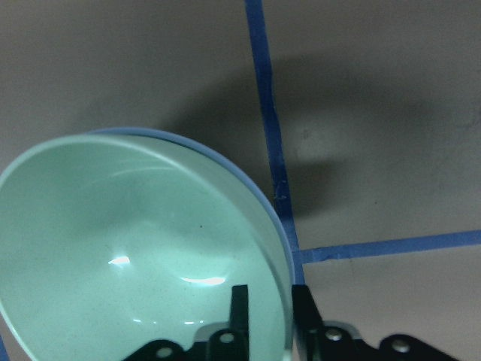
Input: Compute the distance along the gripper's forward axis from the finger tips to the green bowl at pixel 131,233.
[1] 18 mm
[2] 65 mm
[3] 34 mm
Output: [2] 65 mm
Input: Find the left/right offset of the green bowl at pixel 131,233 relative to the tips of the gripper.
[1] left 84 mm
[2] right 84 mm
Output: [1] left 84 mm
